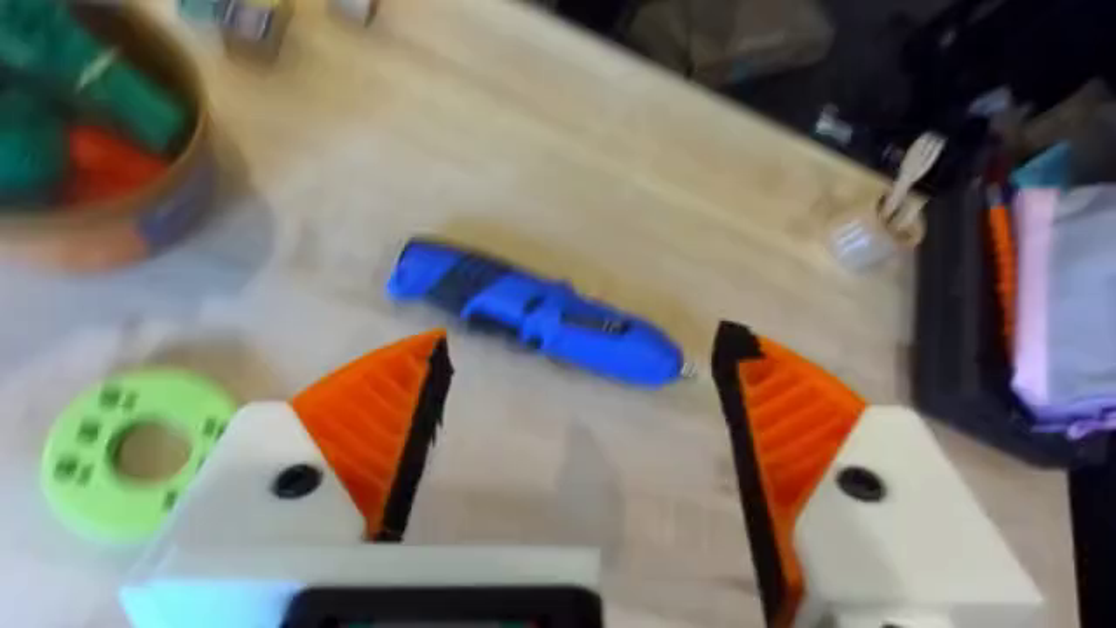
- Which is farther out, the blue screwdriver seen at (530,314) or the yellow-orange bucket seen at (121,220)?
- The blue screwdriver
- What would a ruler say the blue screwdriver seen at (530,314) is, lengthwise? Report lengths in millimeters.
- 204 mm
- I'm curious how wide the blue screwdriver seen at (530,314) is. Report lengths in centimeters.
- 4.7 cm
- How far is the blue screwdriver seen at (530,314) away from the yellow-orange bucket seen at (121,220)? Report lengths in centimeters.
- 22.3 cm
